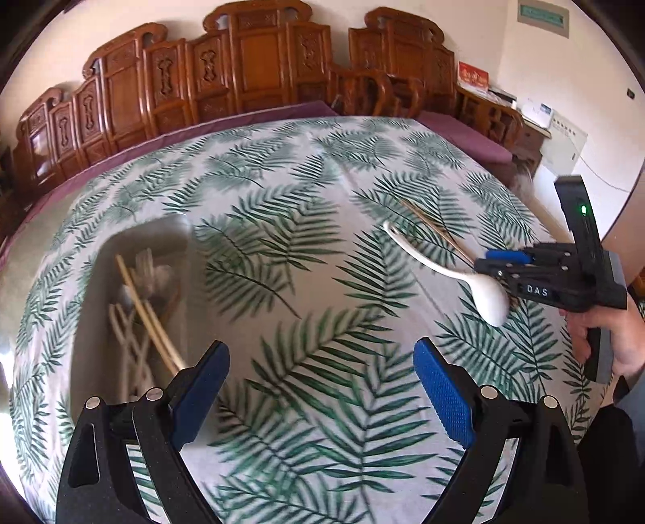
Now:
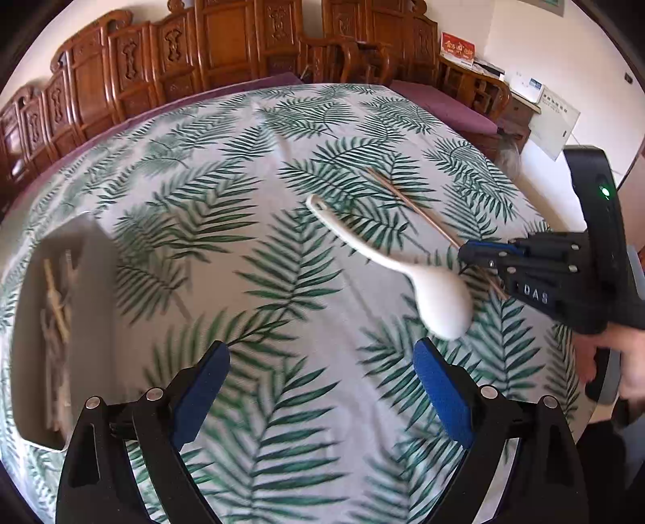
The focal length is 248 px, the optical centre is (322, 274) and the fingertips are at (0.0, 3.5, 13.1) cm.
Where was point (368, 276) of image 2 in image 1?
[435, 283]
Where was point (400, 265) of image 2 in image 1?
[458, 274]
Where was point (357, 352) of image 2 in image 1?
[435, 339]
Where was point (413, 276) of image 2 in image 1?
[468, 282]
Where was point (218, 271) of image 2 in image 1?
[319, 277]
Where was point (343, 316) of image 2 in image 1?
[422, 313]
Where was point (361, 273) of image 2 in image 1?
[430, 281]
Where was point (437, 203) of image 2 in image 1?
[474, 229]
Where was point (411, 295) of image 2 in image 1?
[465, 297]
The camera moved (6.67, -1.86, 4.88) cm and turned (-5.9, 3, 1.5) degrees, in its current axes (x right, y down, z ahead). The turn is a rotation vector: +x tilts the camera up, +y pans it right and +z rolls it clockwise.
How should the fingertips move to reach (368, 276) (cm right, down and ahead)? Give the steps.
Same point in image 1: (435, 283)
Lens distortion: too large to triangulate
Estimated depth ≈ 19.1 cm
Right of the camera = (x − centre x) × depth ÷ focal length = (368 − 322) × 19.1 ÷ 248 = 3.5 cm
Down from the camera = (y − centre y) × depth ÷ focal length = (276 − 274) × 19.1 ÷ 248 = 0.2 cm
Offset = (right, down, depth) − fingertips = (3.5, 0.2, 19.1) − (0.0, 3.5, 13.1) = (3.5, -3.3, 6.0) cm
Would the fingertips close on that exact spot? no
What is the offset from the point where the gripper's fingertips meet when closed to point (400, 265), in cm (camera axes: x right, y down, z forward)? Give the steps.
Same point in image 1: (458, 274)
Lens distortion: too large to triangulate
Estimated depth ≈ 18.5 cm
Right of the camera ≈ 6.1 cm
Down from the camera ≈ -0.7 cm
Offset = (right, down, depth) − fingertips = (6.1, -0.7, 18.5) − (0.0, 3.5, 13.1) = (6.1, -4.2, 5.4) cm
Would the fingertips close on that exact spot? no
